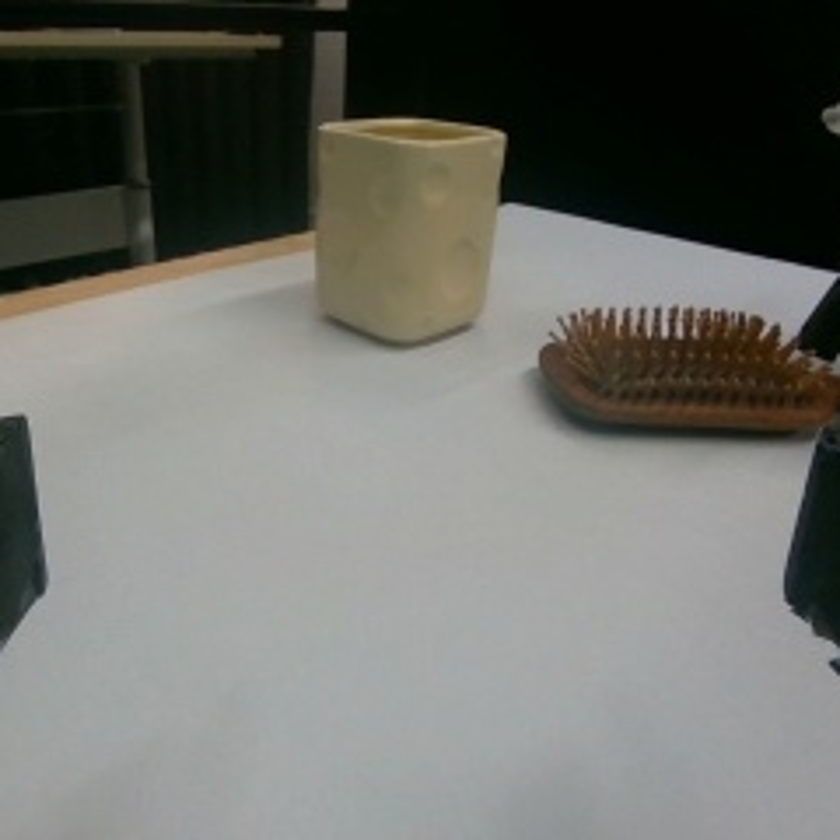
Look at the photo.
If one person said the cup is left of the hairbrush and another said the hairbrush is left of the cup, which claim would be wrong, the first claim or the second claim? the second claim
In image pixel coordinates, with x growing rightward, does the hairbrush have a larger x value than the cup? yes
